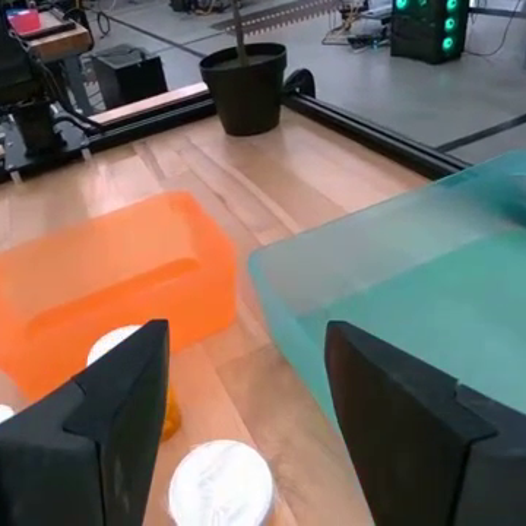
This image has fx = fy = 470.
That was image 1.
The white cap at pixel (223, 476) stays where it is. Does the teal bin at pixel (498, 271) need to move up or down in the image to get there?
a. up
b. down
b
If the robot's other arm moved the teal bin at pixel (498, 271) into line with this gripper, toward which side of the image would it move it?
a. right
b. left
b
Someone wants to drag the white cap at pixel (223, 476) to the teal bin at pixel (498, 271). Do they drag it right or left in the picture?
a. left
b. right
b
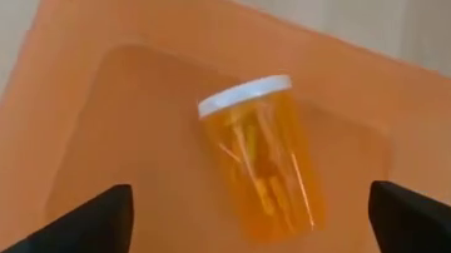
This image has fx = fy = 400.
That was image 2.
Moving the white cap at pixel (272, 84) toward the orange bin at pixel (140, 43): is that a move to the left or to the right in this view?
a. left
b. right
a
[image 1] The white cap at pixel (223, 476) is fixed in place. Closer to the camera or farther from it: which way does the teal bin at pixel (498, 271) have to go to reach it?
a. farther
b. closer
b
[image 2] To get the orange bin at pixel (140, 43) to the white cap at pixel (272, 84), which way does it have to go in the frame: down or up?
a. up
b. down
b
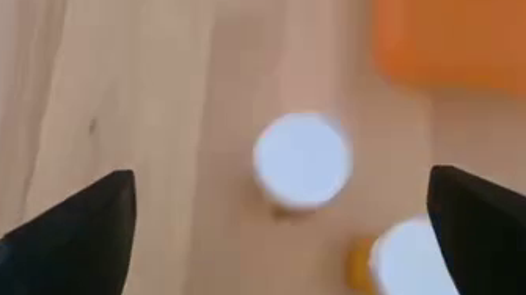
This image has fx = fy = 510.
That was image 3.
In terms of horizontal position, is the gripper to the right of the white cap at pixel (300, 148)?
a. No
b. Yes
a
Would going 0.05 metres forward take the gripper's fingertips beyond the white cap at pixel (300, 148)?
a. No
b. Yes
a
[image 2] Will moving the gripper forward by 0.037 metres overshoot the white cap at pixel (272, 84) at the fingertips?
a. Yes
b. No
b
